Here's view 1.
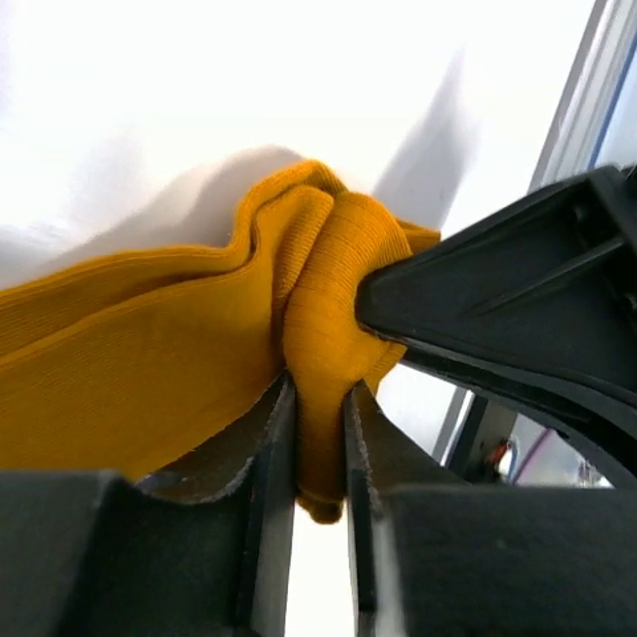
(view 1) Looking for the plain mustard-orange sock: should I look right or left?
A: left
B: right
A
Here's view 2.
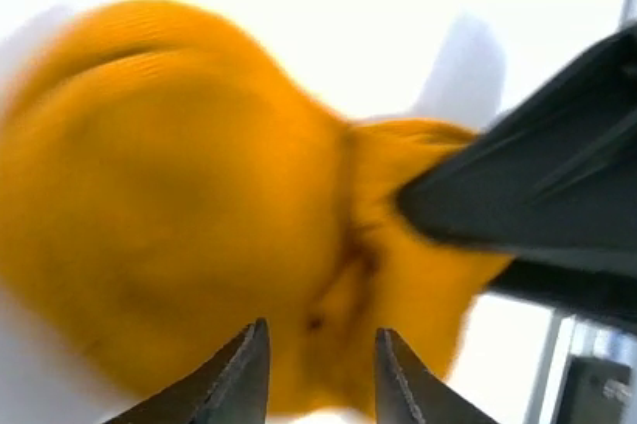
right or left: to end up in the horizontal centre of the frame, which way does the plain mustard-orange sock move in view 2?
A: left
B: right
B
